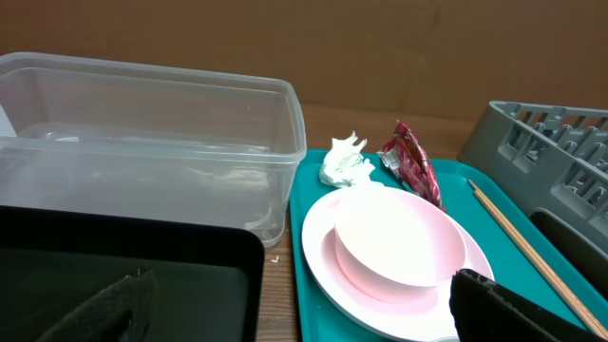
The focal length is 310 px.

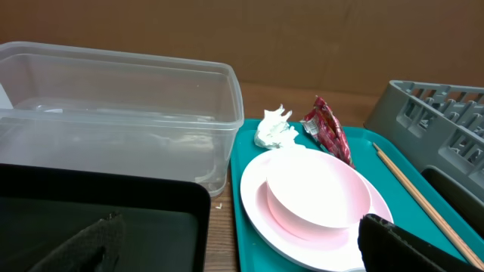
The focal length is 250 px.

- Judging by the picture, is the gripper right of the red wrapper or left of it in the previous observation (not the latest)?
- Left
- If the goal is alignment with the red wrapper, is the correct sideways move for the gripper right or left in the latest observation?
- Right
